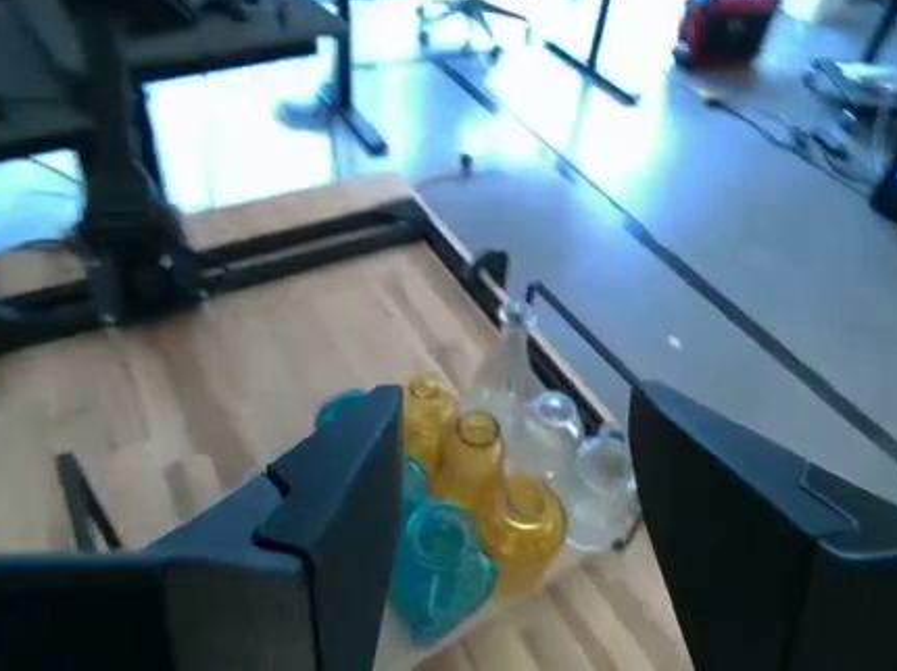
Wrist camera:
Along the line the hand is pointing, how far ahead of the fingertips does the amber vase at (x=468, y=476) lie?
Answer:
Approx. 35.3 cm.
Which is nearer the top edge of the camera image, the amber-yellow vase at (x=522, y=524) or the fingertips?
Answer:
The fingertips are nearer the top of the camera image than the amber-yellow vase at (x=522, y=524).
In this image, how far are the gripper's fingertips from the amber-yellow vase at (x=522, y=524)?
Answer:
The fingertips are 41.2 cm from the amber-yellow vase at (x=522, y=524).
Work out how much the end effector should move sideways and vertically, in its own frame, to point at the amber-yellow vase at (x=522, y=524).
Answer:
The alignment correction needed for the amber-yellow vase at (x=522, y=524) in the end effector's frame is 3.8 cm right and 27.3 cm down.
